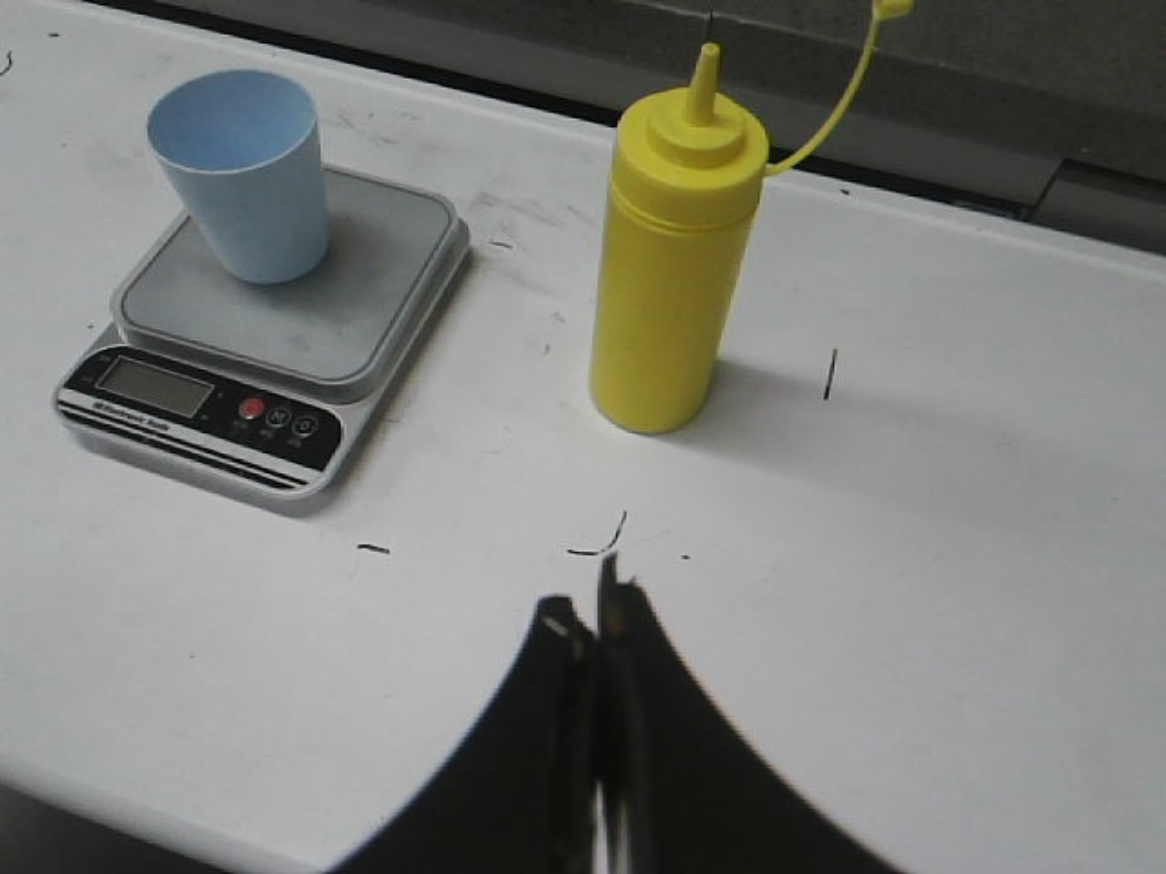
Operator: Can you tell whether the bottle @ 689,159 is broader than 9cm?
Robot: nope
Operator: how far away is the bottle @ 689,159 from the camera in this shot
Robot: Around 33.4cm.
